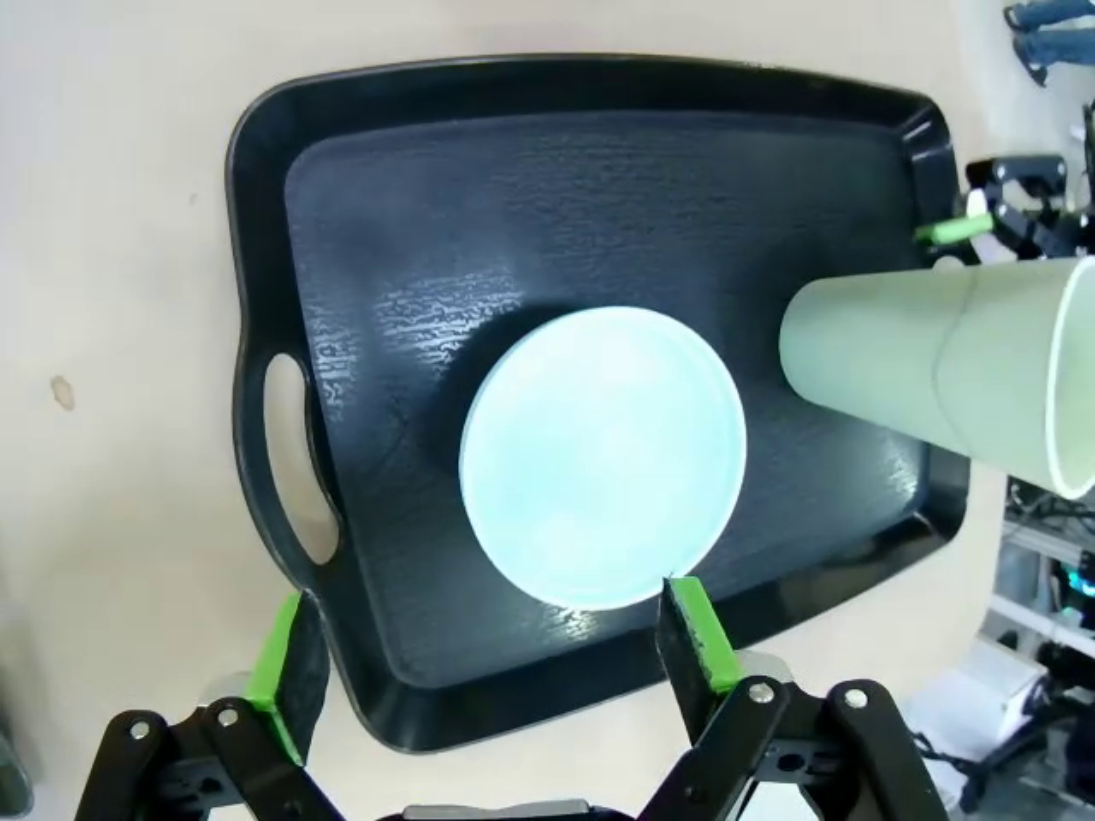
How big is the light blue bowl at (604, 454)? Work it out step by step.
True size ≈ 11.3 cm
Edge pixels: (603, 308), (603, 609)
Size in the image = 609 - 308 = 301 px
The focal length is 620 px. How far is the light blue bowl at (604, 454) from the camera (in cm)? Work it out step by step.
Distance = focal length * true size / size in the image = 620 * 11.3 / 301 = 23.3 cm
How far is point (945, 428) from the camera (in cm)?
20.5
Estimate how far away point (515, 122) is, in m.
0.244
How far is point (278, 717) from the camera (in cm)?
9.9
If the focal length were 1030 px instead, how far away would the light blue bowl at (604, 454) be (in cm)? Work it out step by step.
Distance = focal length * true size / size in the image = 1030 * 11.3 / 301 = 38.7 cm
